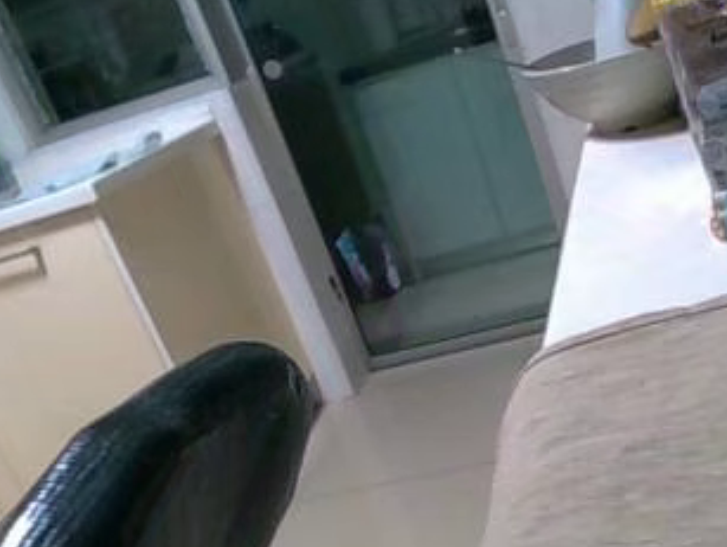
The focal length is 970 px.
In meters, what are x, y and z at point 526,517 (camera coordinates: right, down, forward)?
(0.050, 0.074, 0.283)

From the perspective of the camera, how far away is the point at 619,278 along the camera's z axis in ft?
1.459

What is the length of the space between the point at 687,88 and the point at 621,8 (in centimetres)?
23.7

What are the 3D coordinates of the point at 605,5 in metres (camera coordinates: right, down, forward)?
(0.185, -0.205, 0.713)

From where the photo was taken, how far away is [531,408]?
351 mm

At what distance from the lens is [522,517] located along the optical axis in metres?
0.284

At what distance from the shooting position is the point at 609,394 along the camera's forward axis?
33.6cm

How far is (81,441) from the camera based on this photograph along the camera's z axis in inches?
3.02

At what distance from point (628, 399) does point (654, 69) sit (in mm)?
396

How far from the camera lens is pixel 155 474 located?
73mm

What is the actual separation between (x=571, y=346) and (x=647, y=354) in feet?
0.130

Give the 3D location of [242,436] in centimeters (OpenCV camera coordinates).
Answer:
(-1.1, 1.5, 8.9)

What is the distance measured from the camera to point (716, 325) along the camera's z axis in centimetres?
35.9

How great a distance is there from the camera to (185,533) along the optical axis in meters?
0.076

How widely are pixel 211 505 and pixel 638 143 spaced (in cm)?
64.1

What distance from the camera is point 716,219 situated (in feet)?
1.470
